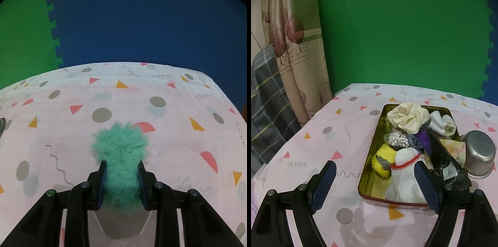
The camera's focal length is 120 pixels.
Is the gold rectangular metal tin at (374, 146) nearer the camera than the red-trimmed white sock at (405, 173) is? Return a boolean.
False
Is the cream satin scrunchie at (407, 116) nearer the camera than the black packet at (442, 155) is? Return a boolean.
False
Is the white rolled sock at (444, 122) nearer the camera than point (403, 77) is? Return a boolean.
True
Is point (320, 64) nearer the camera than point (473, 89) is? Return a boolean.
False
